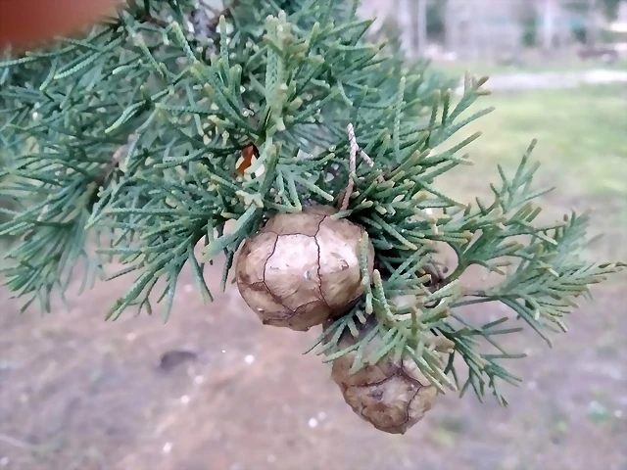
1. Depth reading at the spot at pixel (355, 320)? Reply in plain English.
The spot at pixel (355, 320) sits 8.8 inches from the camera.
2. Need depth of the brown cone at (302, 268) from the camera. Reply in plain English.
Measured from the camera, the brown cone at (302, 268) is 7.8 inches away.
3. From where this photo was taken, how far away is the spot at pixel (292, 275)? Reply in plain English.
The camera sees the spot at pixel (292, 275) at a depth of 7.8 inches.
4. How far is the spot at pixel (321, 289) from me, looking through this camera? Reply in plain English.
In camera coordinates, the spot at pixel (321, 289) has a depth of 7.8 inches.
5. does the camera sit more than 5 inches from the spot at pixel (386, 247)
yes
